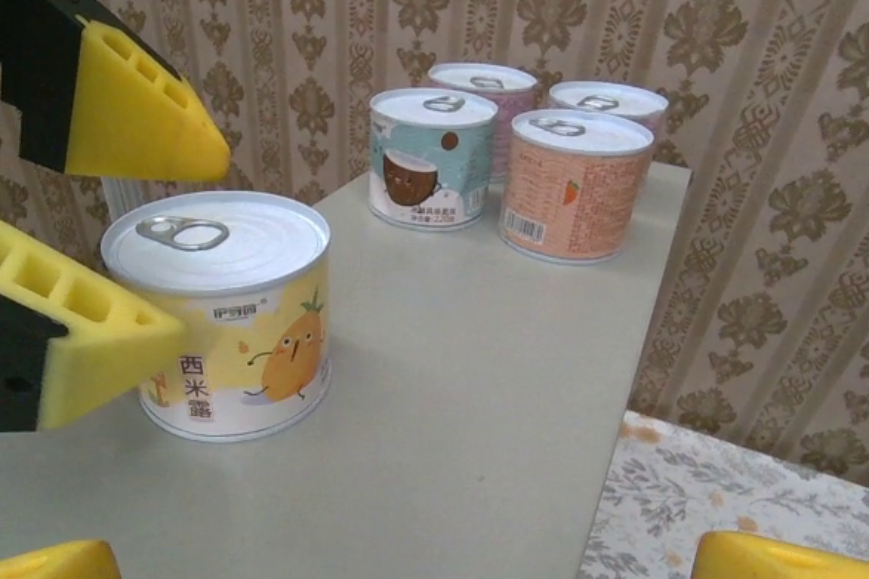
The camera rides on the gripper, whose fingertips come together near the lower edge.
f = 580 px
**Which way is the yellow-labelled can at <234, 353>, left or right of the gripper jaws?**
left

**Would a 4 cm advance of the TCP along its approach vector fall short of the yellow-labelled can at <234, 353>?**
yes

